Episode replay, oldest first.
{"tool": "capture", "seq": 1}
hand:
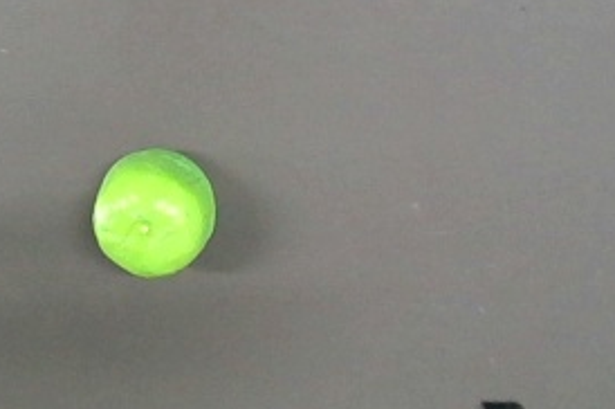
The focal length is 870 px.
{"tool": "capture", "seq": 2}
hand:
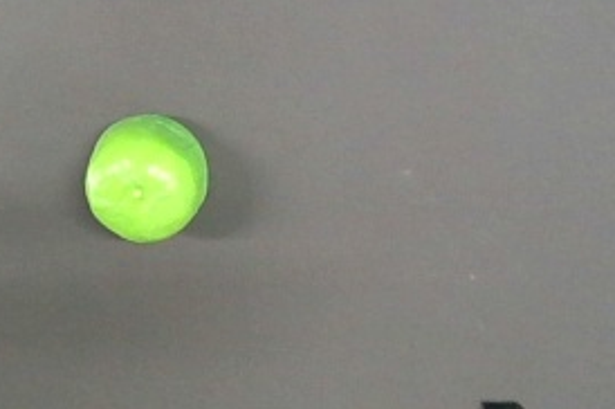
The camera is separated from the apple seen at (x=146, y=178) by 0.523 meters.
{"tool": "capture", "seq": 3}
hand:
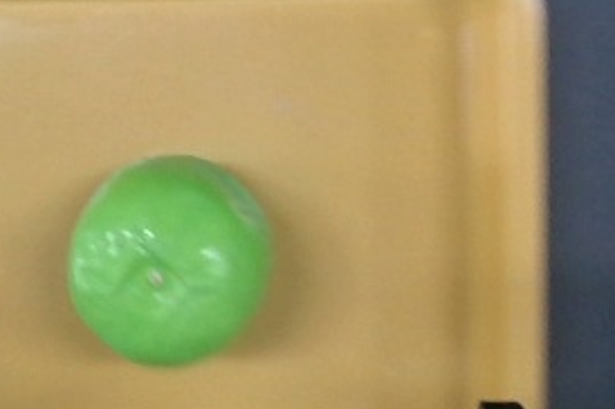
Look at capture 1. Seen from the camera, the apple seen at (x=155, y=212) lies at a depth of 0.524 meters.
